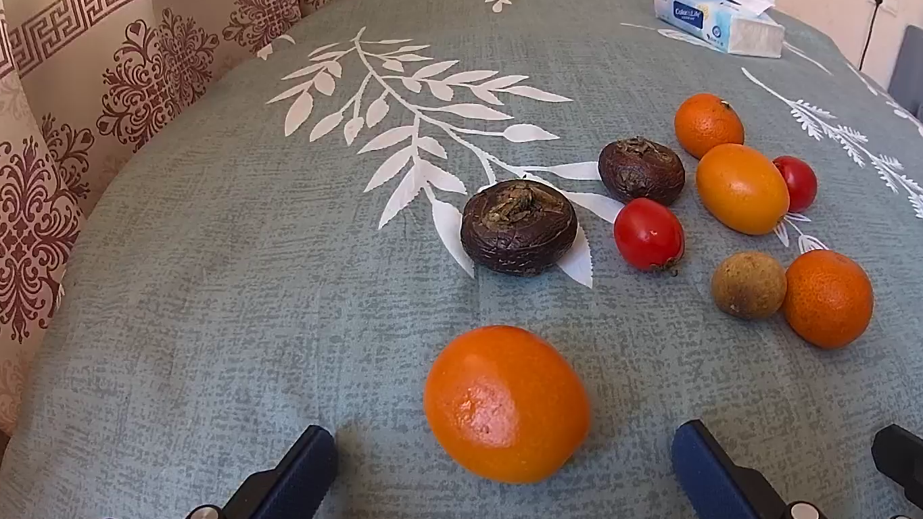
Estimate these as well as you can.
Q: Across, is the orange located at [506, 405] bigger than 1.9 centimetres? (Y/N)
A: Y
Q: I'm trying to tell which is farther from the camera, the small tan-brown round fruit located at [750, 280] or the tissue box.
A: I'd go with the tissue box.
